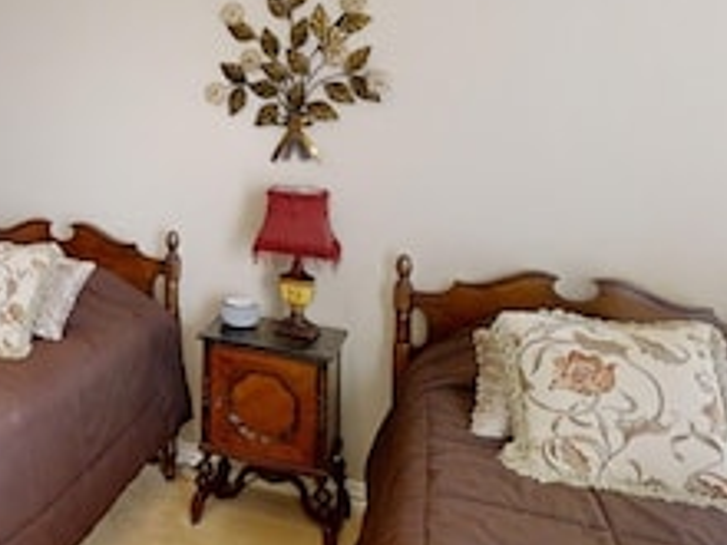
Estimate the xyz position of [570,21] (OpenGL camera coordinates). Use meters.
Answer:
(0.63, 0.85, -2.92)

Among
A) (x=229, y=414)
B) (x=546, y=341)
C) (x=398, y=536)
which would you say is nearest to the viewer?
(x=398, y=536)

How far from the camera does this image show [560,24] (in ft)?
9.59

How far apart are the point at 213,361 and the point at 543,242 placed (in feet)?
3.91

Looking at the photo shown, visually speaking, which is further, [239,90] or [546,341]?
[239,90]

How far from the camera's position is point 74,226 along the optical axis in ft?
10.8

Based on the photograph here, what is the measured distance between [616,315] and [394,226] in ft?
2.38

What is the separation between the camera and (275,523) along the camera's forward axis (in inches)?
121

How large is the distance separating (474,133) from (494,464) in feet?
4.12

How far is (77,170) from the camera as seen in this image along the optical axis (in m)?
3.26

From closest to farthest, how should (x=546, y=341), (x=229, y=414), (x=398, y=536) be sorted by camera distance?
(x=398, y=536)
(x=546, y=341)
(x=229, y=414)

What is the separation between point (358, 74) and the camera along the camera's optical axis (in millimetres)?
3016

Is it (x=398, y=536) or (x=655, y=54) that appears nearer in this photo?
(x=398, y=536)

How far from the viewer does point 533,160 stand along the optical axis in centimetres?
301

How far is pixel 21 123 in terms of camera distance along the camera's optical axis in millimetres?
3278

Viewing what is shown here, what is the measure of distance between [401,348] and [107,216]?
51.0 inches

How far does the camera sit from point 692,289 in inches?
118

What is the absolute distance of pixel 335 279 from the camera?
10.4ft

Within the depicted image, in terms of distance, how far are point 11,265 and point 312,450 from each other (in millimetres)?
1230

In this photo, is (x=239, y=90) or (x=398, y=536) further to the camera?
(x=239, y=90)

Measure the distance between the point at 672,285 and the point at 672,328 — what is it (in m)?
0.50

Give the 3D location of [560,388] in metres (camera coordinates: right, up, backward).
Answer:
(0.44, -0.27, -2.33)

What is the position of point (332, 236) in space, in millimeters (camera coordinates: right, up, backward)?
(-145, 139, -3030)
